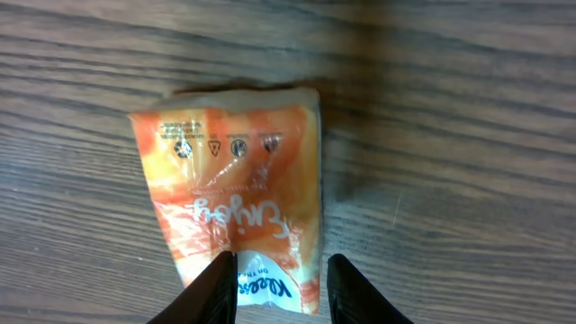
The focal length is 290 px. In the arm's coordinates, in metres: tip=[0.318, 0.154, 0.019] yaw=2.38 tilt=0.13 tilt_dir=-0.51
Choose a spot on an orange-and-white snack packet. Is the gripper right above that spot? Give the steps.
Orange-and-white snack packet: at (233, 188)
Spot straight below the gripper: (285, 266)
Offset right in the image ≈ -0.016 m
Offset up in the image ≈ 0.026 m
Image right, in the arm's axes = (cos(yaw), sin(yaw)) = (cos(2.38), sin(2.38)) = (-0.724, 0.690)
Image up, in the arm's axes = (-sin(yaw), cos(yaw)) = (-0.690, -0.724)
Move = offset right × image right + offset up × image up = -0.016 × (-0.724, 0.690) + 0.026 × (-0.690, -0.724) = (-0.006, -0.030) m
New position = tip + move = (0.318, 0.154) + (-0.006, -0.030) = (0.312, 0.124) m
Distance to move = √((-0.006)² + (-0.030)²) = 0.031 m
Lined up (within 0.02 m)? 0.031 ≥ 0.02, so no
